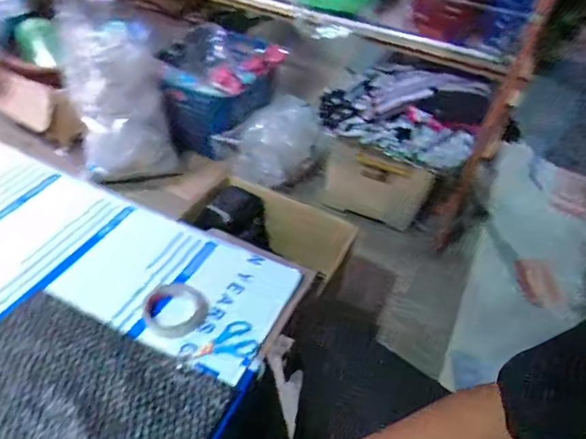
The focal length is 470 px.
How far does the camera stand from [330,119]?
1366 millimetres

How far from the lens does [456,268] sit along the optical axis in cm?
152.5

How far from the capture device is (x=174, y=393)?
0.63m

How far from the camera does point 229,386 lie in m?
0.64

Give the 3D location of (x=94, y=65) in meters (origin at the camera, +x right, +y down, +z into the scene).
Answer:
(-0.568, -0.442, 1.341)

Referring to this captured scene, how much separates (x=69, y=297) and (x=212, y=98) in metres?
0.95

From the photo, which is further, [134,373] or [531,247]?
[531,247]

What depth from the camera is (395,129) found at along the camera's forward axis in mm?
1306

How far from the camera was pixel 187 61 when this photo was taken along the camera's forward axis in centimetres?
200.2

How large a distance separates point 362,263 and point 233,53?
108.8 centimetres

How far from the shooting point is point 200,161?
67.64 inches

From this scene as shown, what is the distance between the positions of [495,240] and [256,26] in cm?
136.5

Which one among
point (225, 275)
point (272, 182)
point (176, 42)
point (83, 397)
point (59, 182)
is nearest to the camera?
point (83, 397)

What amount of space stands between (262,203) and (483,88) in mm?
691

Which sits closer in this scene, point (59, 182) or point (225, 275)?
point (225, 275)

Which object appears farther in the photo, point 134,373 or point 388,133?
point 388,133

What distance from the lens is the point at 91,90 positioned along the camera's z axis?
1392 millimetres

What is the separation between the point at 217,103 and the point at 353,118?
51.3 centimetres

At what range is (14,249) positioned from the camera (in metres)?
0.83

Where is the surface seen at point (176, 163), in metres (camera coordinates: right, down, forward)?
(-0.419, -0.202, 1.682)

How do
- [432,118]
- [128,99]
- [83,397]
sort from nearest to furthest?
[83,397]
[432,118]
[128,99]

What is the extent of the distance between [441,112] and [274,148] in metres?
0.56

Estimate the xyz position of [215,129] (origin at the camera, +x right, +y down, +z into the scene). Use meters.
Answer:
(-0.268, -0.310, 1.622)
